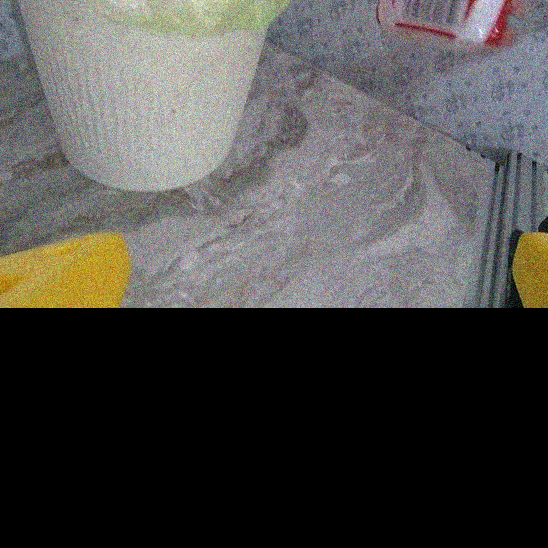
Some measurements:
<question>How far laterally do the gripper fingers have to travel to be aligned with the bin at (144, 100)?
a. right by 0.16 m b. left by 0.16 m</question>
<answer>b</answer>
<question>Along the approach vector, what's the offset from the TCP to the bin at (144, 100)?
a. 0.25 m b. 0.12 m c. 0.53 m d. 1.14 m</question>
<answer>a</answer>
